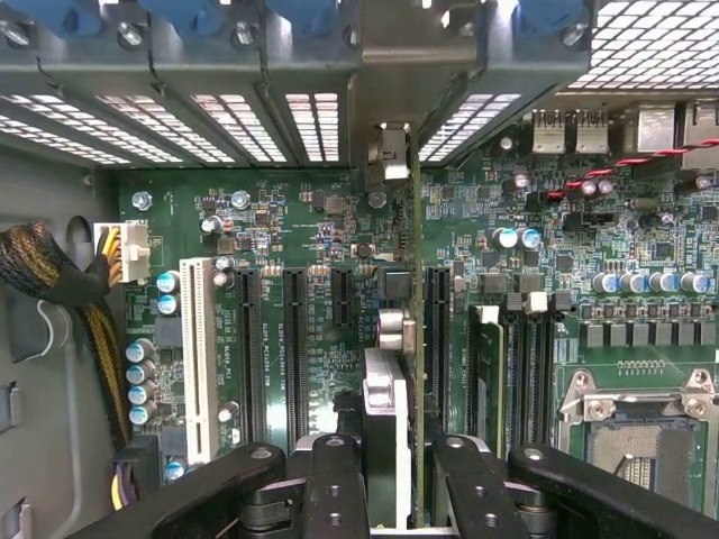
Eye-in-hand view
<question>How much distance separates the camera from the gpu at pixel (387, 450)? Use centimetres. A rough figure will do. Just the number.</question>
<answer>12</answer>
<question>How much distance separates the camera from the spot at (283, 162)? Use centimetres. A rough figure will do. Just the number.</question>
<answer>18</answer>
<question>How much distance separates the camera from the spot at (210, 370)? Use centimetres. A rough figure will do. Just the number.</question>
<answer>19</answer>
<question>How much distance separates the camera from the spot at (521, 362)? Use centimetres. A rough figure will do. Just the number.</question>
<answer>20</answer>
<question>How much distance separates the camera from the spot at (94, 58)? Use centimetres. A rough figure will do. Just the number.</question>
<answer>8</answer>
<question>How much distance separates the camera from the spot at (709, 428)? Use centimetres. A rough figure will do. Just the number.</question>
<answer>20</answer>
